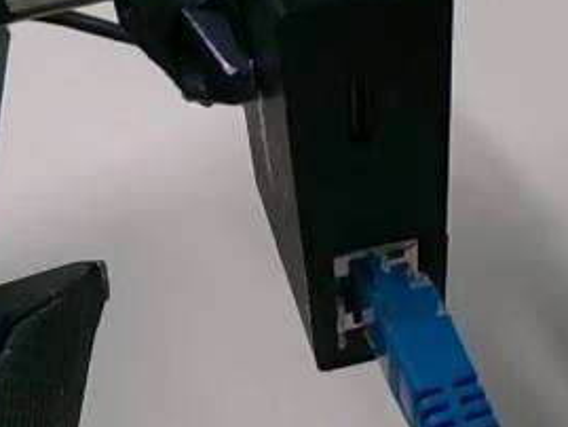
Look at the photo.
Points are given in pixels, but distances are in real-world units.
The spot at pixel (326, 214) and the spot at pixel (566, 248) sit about 20.5 cm from each other.
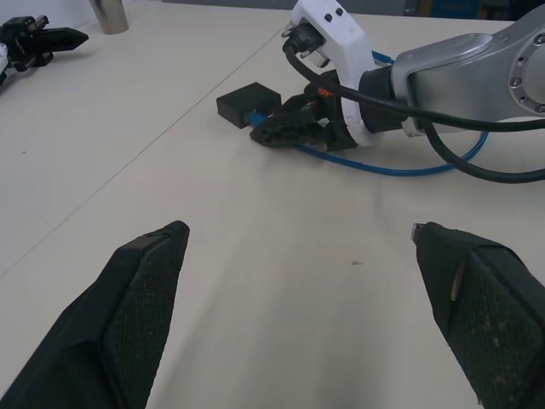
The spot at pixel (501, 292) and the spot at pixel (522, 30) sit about 19.0 cm from each other.
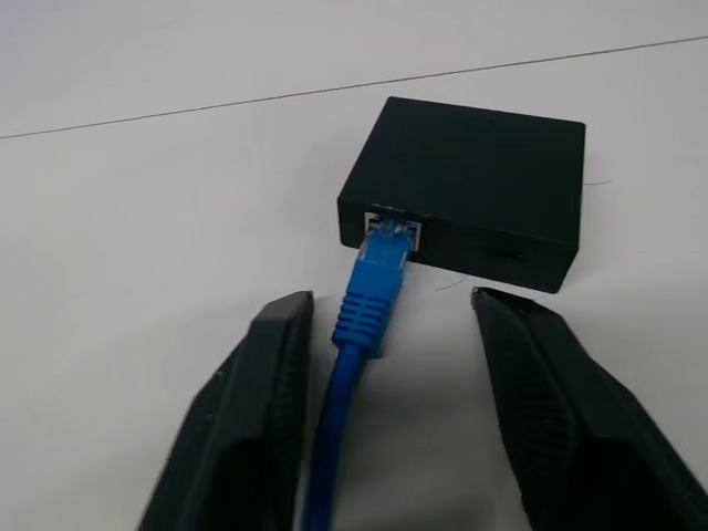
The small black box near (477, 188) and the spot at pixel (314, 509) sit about 7.5 cm from each other.
